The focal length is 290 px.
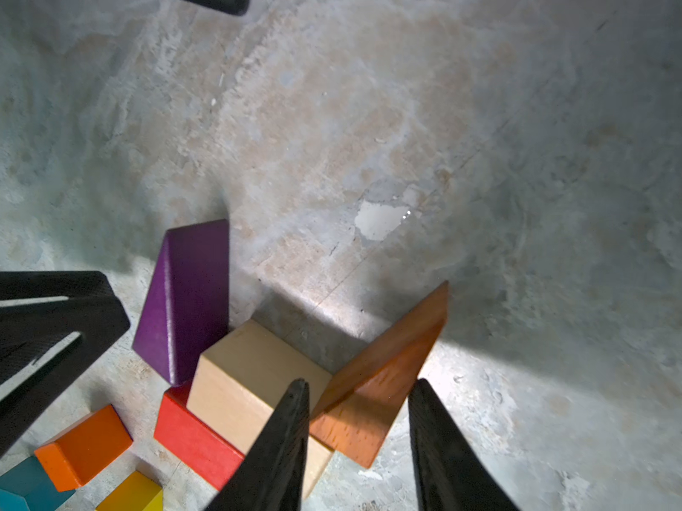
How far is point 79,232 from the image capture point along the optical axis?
0.16 meters

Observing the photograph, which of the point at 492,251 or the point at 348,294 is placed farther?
the point at 348,294

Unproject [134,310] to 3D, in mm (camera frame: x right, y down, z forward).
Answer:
(-107, 27, 155)

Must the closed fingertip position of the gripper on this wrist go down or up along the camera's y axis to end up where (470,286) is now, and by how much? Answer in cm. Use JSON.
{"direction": "up", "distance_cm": 4.0}

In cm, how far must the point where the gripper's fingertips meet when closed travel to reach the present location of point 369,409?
0.5

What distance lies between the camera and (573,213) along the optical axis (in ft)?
0.27

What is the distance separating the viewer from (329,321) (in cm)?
11.8

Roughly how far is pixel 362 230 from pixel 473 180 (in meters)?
0.04

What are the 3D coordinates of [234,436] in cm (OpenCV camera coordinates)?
(-4.0, 6.3, 11.1)

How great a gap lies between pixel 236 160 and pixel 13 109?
13.4 cm

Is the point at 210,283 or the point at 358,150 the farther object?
the point at 210,283

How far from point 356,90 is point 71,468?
232 mm

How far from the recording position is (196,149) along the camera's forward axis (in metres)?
0.12

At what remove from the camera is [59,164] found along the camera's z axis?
151 mm

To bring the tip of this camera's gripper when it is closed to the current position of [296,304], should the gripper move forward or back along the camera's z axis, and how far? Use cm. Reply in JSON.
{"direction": "forward", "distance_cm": 2.6}

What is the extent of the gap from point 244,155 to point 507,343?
117 millimetres

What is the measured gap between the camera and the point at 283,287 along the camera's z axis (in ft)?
0.40

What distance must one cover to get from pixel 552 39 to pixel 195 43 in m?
0.12

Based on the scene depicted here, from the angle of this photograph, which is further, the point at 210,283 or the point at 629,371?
the point at 210,283

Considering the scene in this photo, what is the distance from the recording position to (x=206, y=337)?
0.12 metres

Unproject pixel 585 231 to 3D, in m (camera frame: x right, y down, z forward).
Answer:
(0.074, -0.007, 0.083)

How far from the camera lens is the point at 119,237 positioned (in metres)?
0.15

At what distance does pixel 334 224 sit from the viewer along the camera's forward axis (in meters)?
0.11

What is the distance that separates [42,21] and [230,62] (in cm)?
10.1

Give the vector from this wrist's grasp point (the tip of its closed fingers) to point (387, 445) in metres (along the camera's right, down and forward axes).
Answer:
(0.015, 0.025, 0.026)
